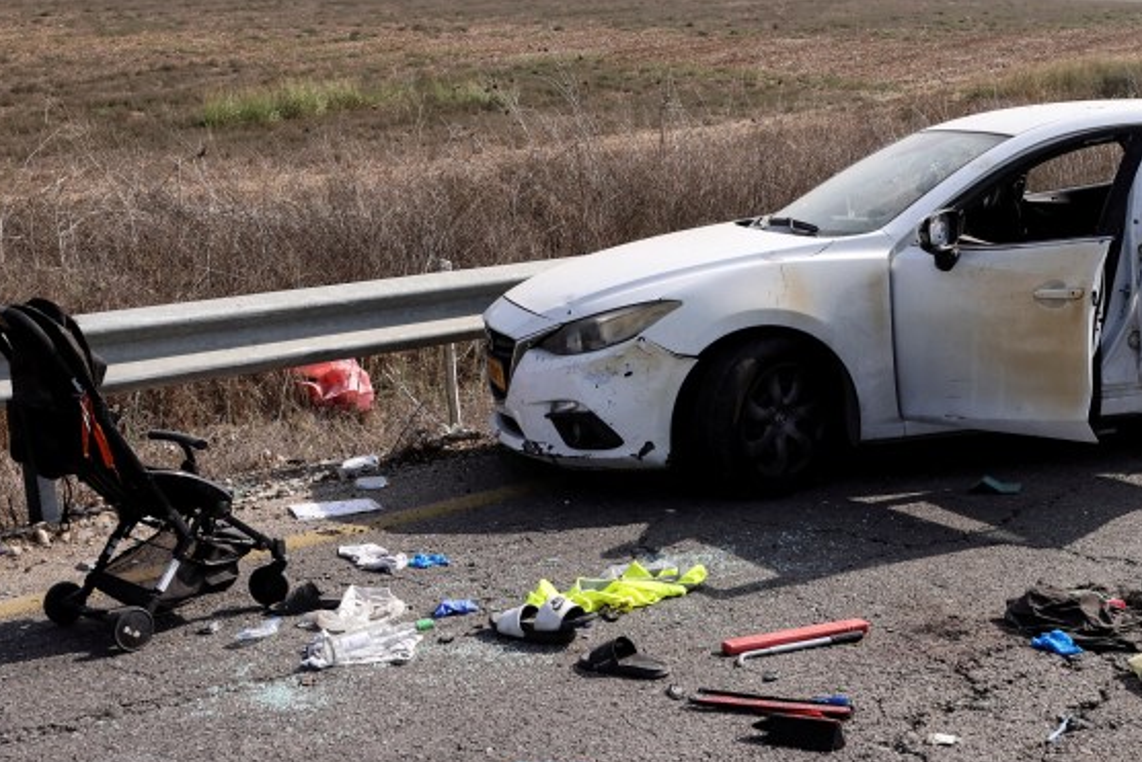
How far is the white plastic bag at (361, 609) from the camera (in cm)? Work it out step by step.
Edges: (315, 623), (405, 603)
Real span ≈ 30.9 cm
Apparent span = √((405 - 315)² + (623 - 603)²) = 92 px
Focal length ≈ 1900 px
Distance = focal length · real span / apparent span = 1900 · 30.9 / 92 = 638.2 cm
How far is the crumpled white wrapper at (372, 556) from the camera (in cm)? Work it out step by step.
Edges: (336, 550), (409, 564)
Real span ≈ 27.0 cm
Apparent span = √((409 - 336)² + (564 - 550)²) = 74 px
Distance = focal length · real span / apparent span = 1900 · 27.0 / 74 = 693.2 cm
